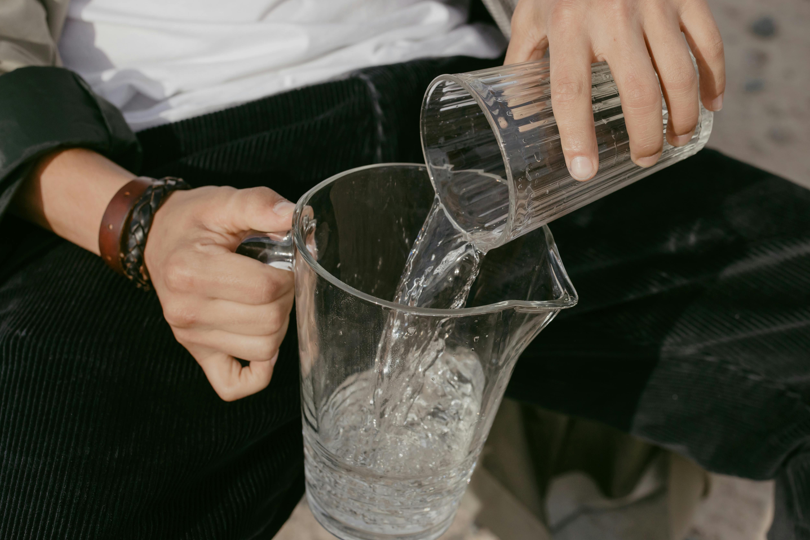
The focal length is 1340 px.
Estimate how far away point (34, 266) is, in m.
0.722
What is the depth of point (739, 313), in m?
0.800
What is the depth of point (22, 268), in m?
0.725
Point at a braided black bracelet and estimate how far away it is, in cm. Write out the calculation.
Position in the image: (143, 228)
Edge pixels: (128, 278), (164, 177)
Span in pixels = √((164 − 128)² + (278 − 177)²) = 107 px
Actual span ≈ 5.5 cm
Distance from the camera = focal length × actual span ÷ span in pixels = 1340 × 5.5 ÷ 107 = 68.9 cm
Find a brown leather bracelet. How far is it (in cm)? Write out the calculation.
Position in the image: (120, 221)
Edge pixels: (106, 264), (134, 179)
Span in pixels = √((134 − 106)² + (264 − 179)²) = 89 px
Actual span ≈ 4.6 cm
Distance from the camera = focal length × actual span ÷ span in pixels = 1340 × 4.6 ÷ 89 = 69.3 cm
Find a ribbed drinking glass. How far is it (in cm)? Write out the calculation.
Position in the image: (523, 150)
Edge pixels: (425, 154), (705, 143)
Span in pixels = √((705 − 425)² + (154 − 143)²) = 280 px
Actual span ≈ 13.2 cm
Distance from the camera = focal length × actual span ÷ span in pixels = 1340 × 13.2 ÷ 280 = 63.2 cm
